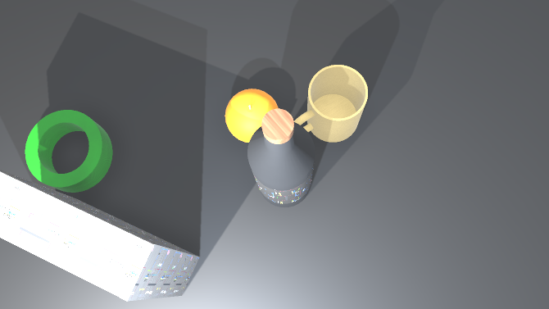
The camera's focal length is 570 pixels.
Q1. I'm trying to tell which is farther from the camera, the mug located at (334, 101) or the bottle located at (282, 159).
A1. mug

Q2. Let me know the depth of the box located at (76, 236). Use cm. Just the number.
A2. 54.5

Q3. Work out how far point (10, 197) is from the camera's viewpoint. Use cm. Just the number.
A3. 55.6

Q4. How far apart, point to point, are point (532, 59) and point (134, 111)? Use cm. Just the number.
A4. 59.0

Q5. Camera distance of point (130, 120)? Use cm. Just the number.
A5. 84.8

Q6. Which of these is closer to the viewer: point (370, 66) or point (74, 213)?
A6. point (74, 213)

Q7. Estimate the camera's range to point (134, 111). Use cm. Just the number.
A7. 85.1

